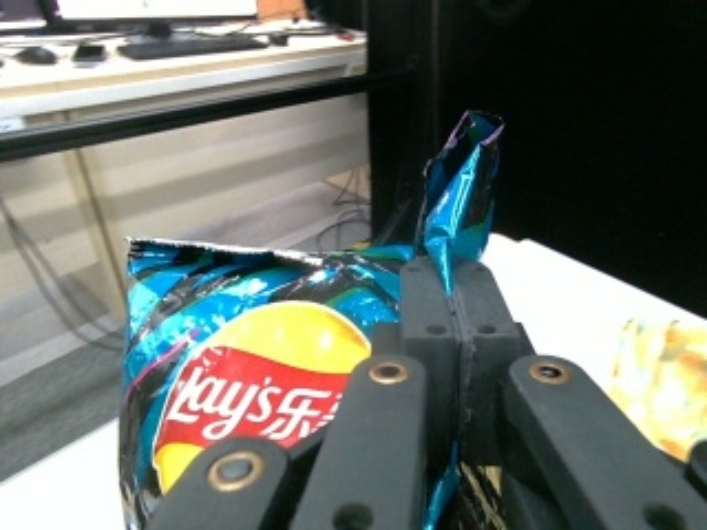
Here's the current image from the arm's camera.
Depth reading at the spot at pixel <476, 270>?
0.11m, roughly.
Please give distance of the spot at pixel <257, 142> from the spot at pixel <677, 504>.
Looks like 1.74m.
Which is at less depth: the spot at pixel <286, 124> or the spot at pixel <677, 504>?
The closer one is the spot at pixel <677, 504>.
I'd like the distance from the camera to the spot at pixel <140, 224>.
1.51m from the camera.
